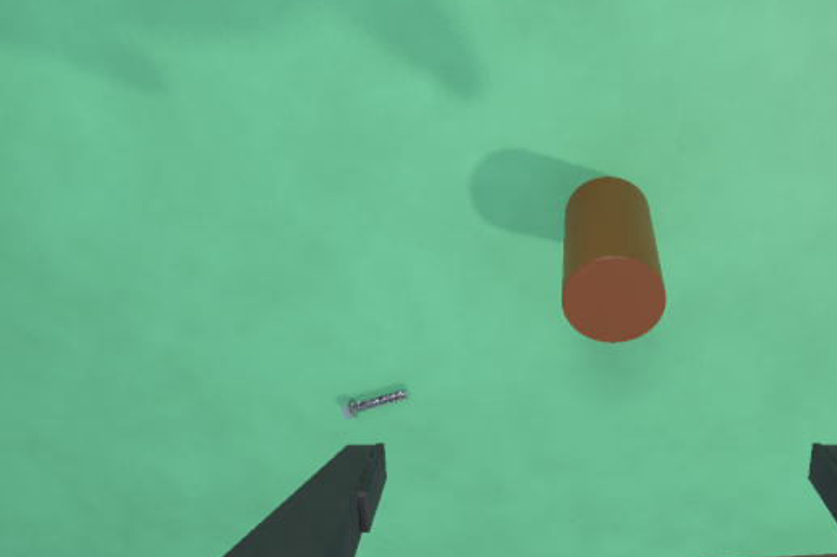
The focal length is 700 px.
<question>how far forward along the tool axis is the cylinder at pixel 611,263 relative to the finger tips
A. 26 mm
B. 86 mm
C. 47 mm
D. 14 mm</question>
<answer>B.</answer>
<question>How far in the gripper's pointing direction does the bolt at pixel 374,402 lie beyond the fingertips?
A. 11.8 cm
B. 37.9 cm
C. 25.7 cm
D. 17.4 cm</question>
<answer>D.</answer>
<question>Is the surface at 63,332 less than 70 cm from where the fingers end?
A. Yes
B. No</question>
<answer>A.</answer>
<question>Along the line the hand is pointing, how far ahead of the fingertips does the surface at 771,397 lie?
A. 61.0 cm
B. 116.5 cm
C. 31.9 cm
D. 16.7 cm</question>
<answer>D.</answer>
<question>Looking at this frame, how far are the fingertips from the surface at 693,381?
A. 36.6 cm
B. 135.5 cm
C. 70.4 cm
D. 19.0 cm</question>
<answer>D.</answer>
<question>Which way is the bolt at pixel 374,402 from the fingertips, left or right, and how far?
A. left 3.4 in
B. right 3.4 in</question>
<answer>A.</answer>
